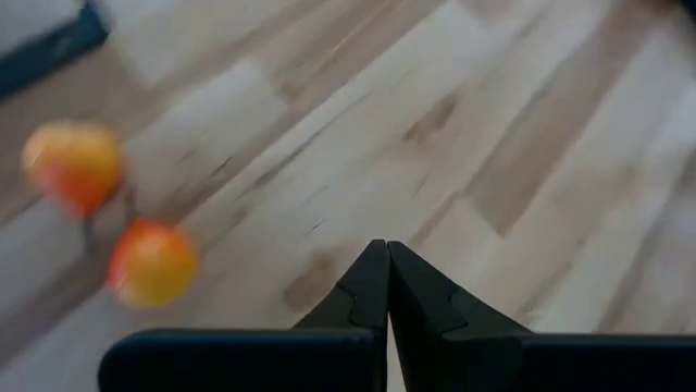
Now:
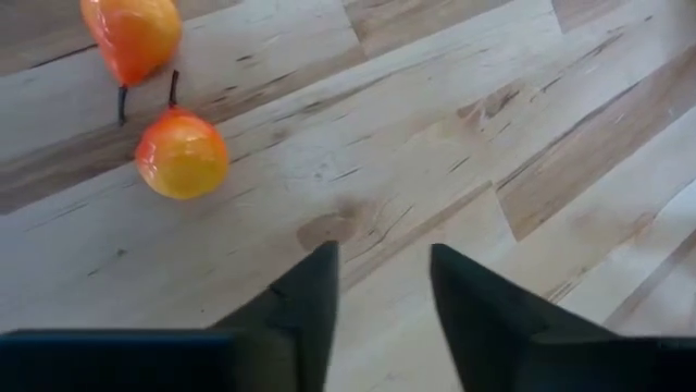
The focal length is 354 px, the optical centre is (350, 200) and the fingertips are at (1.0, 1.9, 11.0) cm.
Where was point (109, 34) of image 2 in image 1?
[58, 180]
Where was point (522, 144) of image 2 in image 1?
[478, 144]
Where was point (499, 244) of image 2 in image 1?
[485, 246]
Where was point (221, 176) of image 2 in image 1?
[193, 272]
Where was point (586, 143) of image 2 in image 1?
[543, 121]
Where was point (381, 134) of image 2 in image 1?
[336, 181]
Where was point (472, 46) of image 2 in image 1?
[398, 72]
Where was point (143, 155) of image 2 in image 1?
[114, 277]
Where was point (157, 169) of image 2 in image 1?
[131, 285]
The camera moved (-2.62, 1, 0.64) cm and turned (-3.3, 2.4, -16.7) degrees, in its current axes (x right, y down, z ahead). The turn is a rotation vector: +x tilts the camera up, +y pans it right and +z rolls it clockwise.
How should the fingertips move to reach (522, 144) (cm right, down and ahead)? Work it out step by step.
Same point in image 1: (478, 144)
Lens distortion: small
Corrected for the turn = (478, 144) rotated by (3.3, -2.4, 16.7) degrees = (476, 161)
Parallax in x = 476 − 522 = -46 px
Pixels from centre = 476 − 350 = 126 px
Depth = (focal length × move right − pixels from centre × move ahead) ÷ parallax = (354 × (-2.62) − 126 × 0.64) ÷ (-46) = (-927.48 − 80.64) ÷ (-46) = -1008.12 ÷ (-46) = 21.9 cm
Right of the camera = (x − centre x) × depth ÷ focal length = (522 − 350) × 21.9 ÷ 354 = 10.6 cm
Down from the camera = (y − centre y) × depth ÷ focal length = (144 − 200) × 21.9 ÷ 354 = -3.5 cm
From the fingertips = (right, down, depth) − fingertips = (10.6, -3.5, 21.9) − (1.0, 1.9, 11.0) = (9.6, -5.4, 10.9) cm
Between the fingers? no
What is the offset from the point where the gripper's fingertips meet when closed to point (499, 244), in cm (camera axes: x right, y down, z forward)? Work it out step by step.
Same point in image 1: (485, 246)
Lens distortion: small
Corrected for the turn = (485, 246) rotated by (3.3, -2.4, 16.7) degrees = (452, 259)
Parallax in x = 452 − 499 = -47 px
Pixels from centre = 452 − 350 = 102 px
Depth = (focal length × move right − pixels from centre × move ahead) ÷ parallax = (354 × (-2.62) − 102 × 0.64) ÷ (-47) = (-927.48 − 65.28) ÷ (-47) = -992.76 ÷ (-47) = 21.1 cm
Right of the camera = (x − centre x) × depth ÷ focal length = (499 − 350) × 21.1 ÷ 354 = 8.9 cm
Down from the camera = (y − centre y) × depth ÷ focal length = (244 − 200) × 21.1 ÷ 354 = 2.6 cm
From the fingertips = (right, down, depth) − fingertips = (8.9, 2.6, 21.1) − (1.0, 1.9, 11.0) = (7.9, 0.7, 10.1) cm
Between the fingers? no
